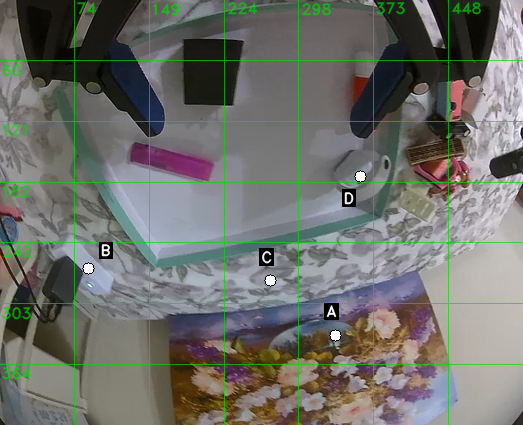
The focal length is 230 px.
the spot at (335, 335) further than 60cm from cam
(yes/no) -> No.
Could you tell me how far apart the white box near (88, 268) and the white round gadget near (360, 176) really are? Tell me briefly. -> Best guess: 38.3cm.
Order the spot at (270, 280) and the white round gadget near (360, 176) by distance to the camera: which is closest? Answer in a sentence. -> The white round gadget near (360, 176) is closer to the camera.
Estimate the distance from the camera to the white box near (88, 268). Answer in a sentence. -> I'd say 25.9cm.
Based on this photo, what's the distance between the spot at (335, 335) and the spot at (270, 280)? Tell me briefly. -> 18.7cm
